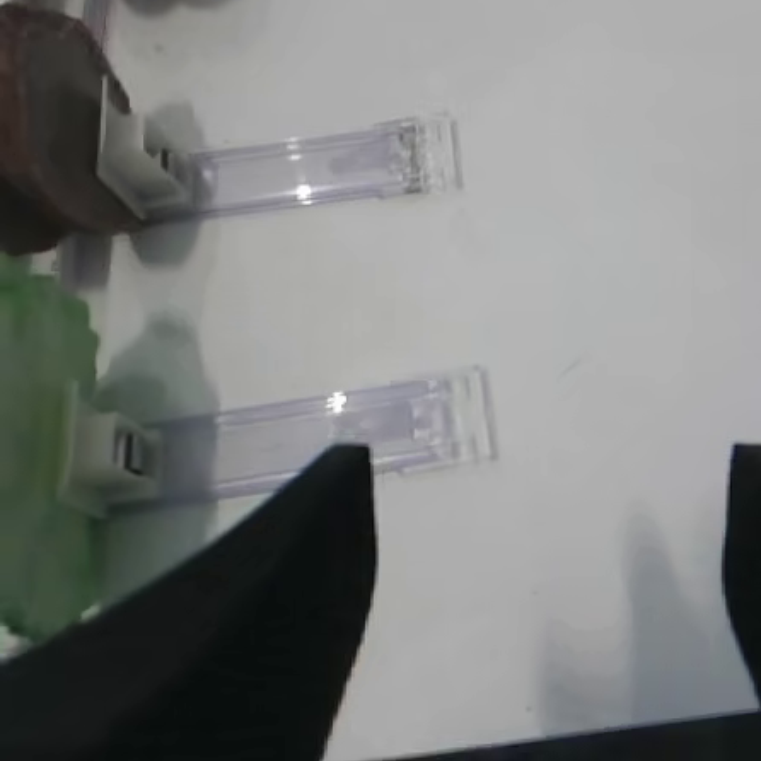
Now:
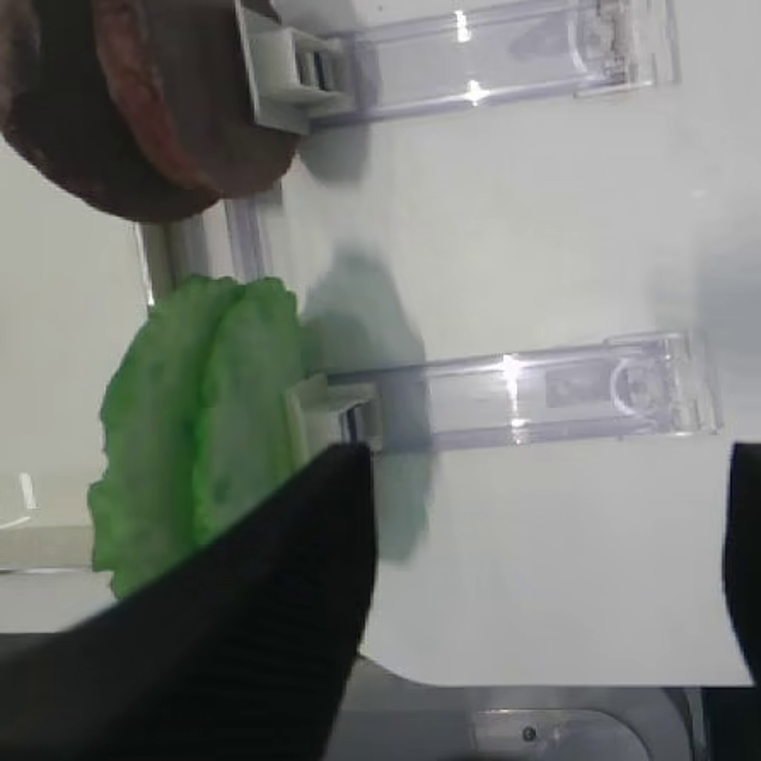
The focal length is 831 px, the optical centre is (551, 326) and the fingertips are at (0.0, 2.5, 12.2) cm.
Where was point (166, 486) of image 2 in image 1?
out of view
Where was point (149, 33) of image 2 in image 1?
[24, 60]
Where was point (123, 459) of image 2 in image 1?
out of view
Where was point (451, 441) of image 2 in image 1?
[229, 489]
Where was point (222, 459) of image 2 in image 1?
out of view
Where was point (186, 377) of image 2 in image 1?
out of view
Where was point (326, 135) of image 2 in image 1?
[160, 228]
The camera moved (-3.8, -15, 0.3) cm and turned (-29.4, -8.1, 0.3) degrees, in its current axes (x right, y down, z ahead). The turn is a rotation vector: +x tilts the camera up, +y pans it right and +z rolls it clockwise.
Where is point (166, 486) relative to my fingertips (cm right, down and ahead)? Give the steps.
In image 1: out of view, so can't triangulate
Depth by eye ≈ 21.7 cm
Right of the camera ≈ -9.9 cm
Down from the camera ≈ 4.1 cm
Offset = (right, down, depth) − fingertips = (-9.9, 4.1, 21.7) − (0.0, 2.5, 12.2) = (-9.9, 1.6, 9.5) cm
Between the fingers? no
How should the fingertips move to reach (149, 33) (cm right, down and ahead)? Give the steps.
In image 1: (24, 60)
Lens distortion: small
Corrected for the turn = (24, 60) rotated by (29.4, 8.1, -0.3) degrees = (18, -501)
Disparity in y = -501 − 33 = -534 px
Pixels from centre = -501 − 326 = -827 px
Depth = (focal length × move down − pixels from centre × move ahead) ÷ disparity = (831 × (-15) − (-827) × 0.3) ÷ (-534) = (-12465 − (-248.1)) ÷ (-534) = -12216.9 ÷ (-534) = 22.9 cm
Right of the camera ≈ -11.0 cm
Down from the camera ≈ -8.0 cm
Offset = (right, down, depth) − fingertips = (-11.0, -8.0, 22.9) − (0.0, 2.5, 12.2) = (-11.0, -10.5, 10.7) cm
Between the fingers? no
